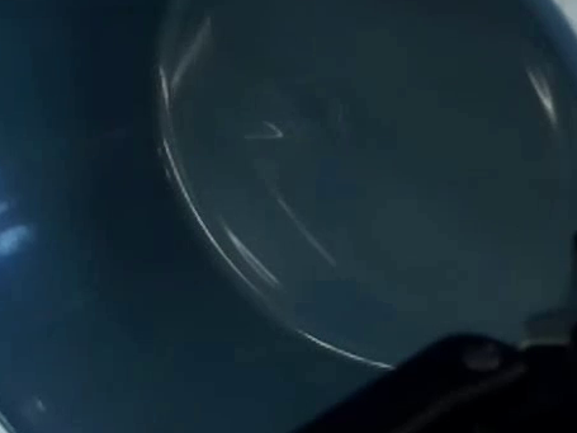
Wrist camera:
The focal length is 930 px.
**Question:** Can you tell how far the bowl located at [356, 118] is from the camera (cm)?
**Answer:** About 21.3 centimetres.

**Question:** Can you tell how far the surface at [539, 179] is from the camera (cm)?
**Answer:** About 19.4 centimetres.

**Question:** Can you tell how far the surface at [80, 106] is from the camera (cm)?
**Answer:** About 23.3 centimetres.

